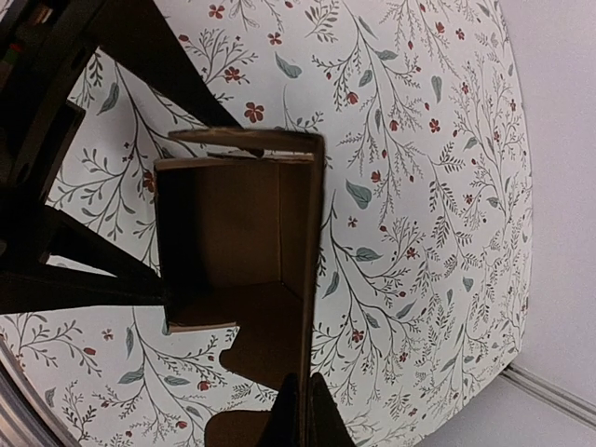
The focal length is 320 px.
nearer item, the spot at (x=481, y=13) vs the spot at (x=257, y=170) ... spot at (x=257, y=170)
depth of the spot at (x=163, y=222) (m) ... 0.221
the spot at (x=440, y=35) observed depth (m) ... 0.305
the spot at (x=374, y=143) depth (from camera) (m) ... 0.289
